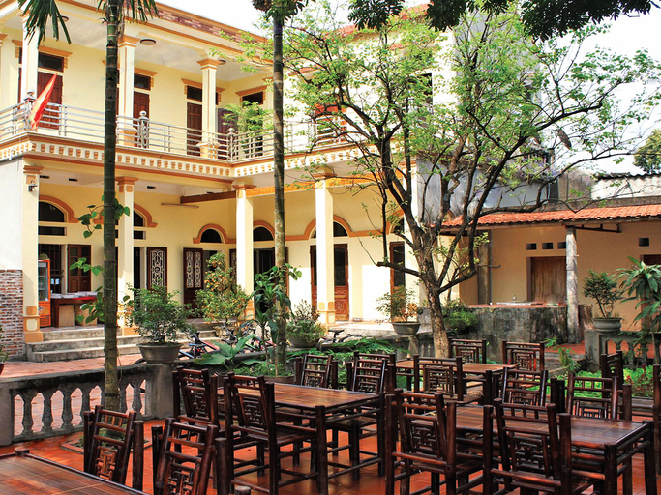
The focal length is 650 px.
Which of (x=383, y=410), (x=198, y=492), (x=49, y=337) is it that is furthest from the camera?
(x=49, y=337)

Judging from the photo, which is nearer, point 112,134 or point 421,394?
point 421,394

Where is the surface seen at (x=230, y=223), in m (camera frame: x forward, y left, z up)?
(20.48, 3.13, 0.75)

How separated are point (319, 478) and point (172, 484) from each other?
61.7 inches

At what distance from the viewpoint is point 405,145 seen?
9.68 metres

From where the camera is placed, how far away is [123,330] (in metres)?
14.5

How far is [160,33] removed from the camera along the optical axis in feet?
51.8

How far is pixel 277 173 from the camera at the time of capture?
760 centimetres

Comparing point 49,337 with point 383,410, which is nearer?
point 383,410

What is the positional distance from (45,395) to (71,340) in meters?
7.77

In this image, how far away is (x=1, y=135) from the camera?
14940mm

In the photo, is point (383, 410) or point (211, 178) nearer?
point (383, 410)

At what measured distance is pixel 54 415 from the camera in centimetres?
783

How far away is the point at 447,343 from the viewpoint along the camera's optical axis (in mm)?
9653

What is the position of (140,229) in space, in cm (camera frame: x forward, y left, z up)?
(1808, 527, 50)

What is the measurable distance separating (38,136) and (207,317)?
5.26 meters

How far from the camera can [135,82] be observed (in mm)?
17676

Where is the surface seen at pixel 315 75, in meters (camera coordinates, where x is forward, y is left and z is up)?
(9.76, 0.23, 2.57)

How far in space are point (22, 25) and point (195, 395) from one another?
1292 centimetres

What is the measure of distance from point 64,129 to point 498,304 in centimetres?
1076

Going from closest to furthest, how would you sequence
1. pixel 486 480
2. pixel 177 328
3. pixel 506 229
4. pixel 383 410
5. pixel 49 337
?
pixel 486 480, pixel 383 410, pixel 177 328, pixel 49 337, pixel 506 229

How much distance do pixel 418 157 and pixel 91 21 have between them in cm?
813

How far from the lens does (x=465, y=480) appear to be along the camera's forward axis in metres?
4.30
